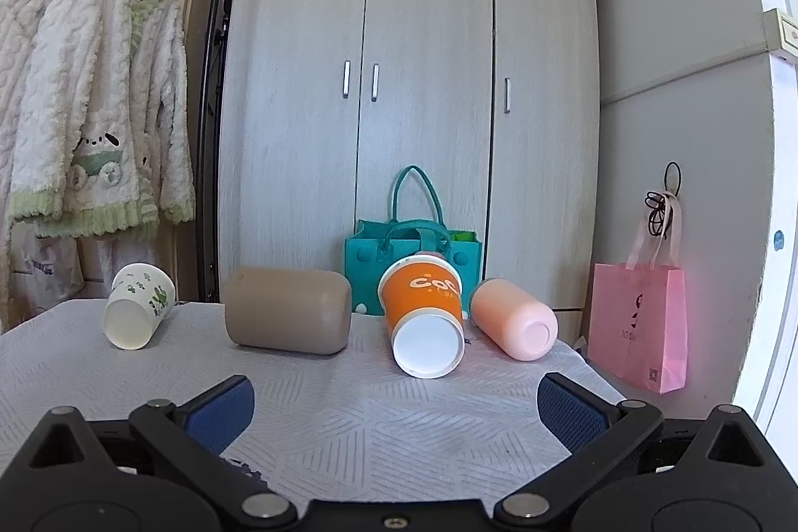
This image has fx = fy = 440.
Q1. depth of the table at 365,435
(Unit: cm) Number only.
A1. 26.6

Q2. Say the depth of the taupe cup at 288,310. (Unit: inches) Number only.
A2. 14.4

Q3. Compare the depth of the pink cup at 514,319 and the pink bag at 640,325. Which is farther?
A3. pink bag

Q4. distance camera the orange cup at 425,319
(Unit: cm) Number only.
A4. 34.7

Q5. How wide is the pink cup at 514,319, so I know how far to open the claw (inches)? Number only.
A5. 2.3

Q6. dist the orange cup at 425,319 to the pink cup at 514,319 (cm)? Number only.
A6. 9.6

